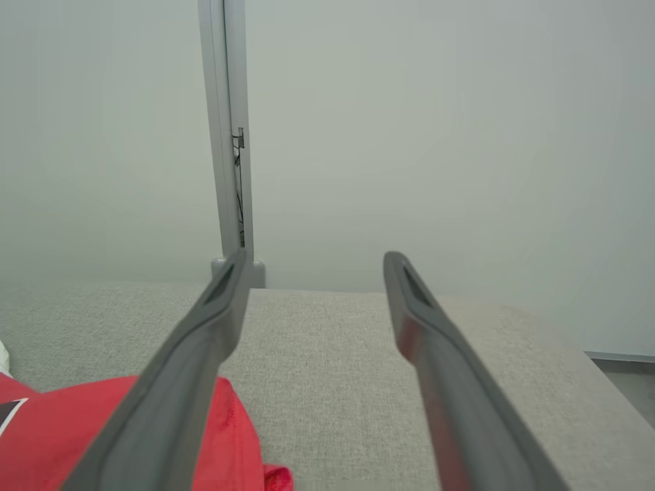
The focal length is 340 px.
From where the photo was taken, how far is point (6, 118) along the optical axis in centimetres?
55.0

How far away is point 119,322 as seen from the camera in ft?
1.055

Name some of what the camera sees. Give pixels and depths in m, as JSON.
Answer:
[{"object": "pale wall", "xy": [468, 136], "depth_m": 0.553}, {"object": "grey fabric tabletop", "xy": [325, 382], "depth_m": 0.272}, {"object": "grey upright post", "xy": [226, 136], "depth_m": 0.568}, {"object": "red jersey", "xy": [59, 436], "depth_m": 0.165}]

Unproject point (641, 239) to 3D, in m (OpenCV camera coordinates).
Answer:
(0.601, -0.011, 0.623)

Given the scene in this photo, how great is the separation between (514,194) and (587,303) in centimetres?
31.9

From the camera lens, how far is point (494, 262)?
65.9 cm

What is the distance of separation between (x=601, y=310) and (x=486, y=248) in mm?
316

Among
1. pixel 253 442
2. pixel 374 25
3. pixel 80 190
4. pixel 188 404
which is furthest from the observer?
pixel 80 190

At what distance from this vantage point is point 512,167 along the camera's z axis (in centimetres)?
57.3

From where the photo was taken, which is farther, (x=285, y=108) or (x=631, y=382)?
(x=631, y=382)

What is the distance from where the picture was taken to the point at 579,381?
0.296 metres

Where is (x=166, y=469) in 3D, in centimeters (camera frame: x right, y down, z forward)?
(-2.6, 3.6, 5.2)

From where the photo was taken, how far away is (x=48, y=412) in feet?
0.566

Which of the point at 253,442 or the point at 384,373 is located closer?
the point at 253,442

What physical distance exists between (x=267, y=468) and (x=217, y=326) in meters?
0.152

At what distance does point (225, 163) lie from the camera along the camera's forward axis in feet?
1.926

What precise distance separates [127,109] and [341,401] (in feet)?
1.856

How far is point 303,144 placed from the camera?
56.8 centimetres
